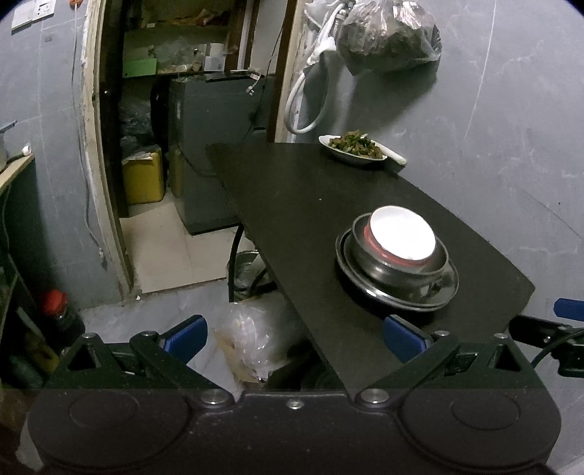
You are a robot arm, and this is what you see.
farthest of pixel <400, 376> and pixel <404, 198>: pixel <404, 198>
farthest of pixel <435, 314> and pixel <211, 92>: pixel <211, 92>
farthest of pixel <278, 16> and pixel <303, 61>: pixel <278, 16>
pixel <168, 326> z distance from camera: 41.4 inches
